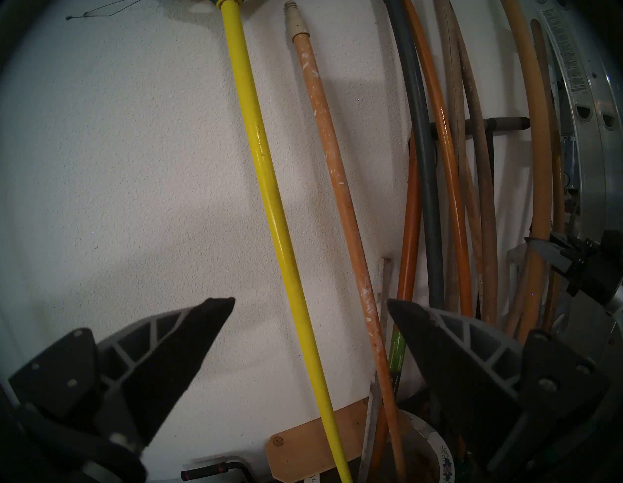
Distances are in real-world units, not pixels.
### Measure the straight-line distance from the spot at pixel (531, 293) to the spot at pixel (284, 191). Reply in plain English.
The spot at pixel (531, 293) and the spot at pixel (284, 191) are 19.0 in apart.

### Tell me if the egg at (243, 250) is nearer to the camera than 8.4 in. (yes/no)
I don't see any egg in this image.

### The speckled wooden stick at (338, 174) and the spot at pixel (391, 103): which of them is farther from the lens? Reply in plain English.
Between the speckled wooden stick at (338, 174) and the spot at pixel (391, 103), the object deeper in the scene is the spot at pixel (391, 103).

### More than 7 in between the camera and the spot at pixel (428, 22)? (yes/no)
Yes

